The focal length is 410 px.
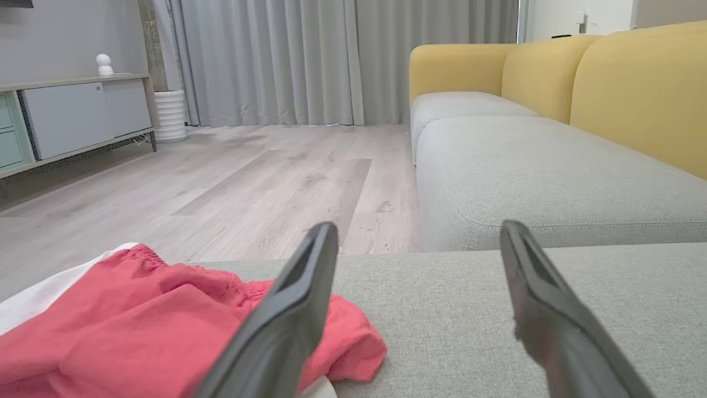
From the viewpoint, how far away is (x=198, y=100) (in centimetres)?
383.2

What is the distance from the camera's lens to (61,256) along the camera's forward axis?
1422 mm

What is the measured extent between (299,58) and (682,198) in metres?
3.40

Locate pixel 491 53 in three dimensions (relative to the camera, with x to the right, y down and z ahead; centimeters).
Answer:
(91.8, -97.8, 263.9)

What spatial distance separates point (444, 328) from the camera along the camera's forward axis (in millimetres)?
311

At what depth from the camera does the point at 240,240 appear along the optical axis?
1451 mm

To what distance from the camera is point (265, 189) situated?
1976mm

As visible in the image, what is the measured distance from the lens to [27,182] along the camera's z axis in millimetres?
2322

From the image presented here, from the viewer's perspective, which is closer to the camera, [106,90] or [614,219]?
[614,219]

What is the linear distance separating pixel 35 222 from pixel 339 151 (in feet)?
5.02

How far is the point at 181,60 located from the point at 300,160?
1.96 m

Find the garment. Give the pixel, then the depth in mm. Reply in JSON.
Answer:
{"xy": [89, 360], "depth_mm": 181}

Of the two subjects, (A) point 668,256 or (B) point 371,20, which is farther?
(B) point 371,20

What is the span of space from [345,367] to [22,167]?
7.284ft

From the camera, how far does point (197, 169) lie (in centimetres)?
240.6

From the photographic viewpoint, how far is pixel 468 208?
68.4cm

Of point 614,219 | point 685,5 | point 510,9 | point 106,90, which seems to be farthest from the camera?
point 510,9

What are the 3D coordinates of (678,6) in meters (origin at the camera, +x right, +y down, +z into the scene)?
(1.165, -0.700, 1.298)
